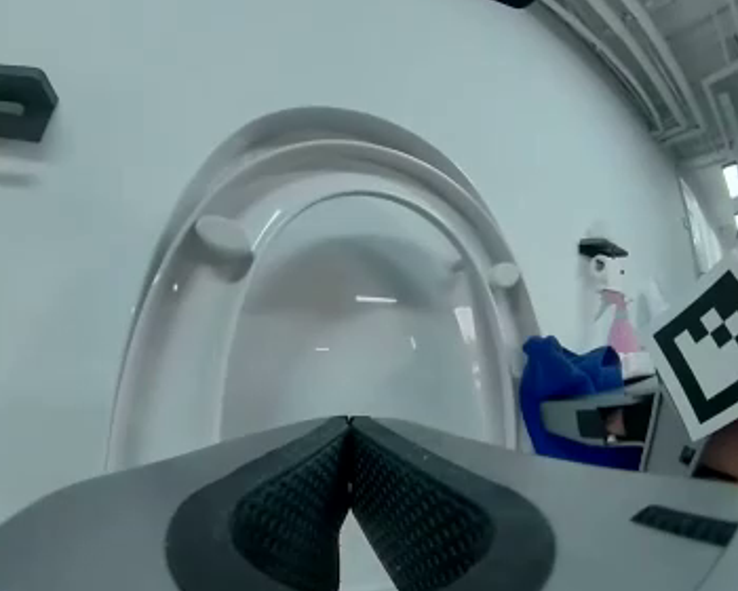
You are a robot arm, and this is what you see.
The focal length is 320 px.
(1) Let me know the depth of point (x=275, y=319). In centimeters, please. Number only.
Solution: 27.8
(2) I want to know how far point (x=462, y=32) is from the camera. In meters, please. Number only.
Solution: 1.006
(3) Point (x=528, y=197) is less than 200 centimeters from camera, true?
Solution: Yes.
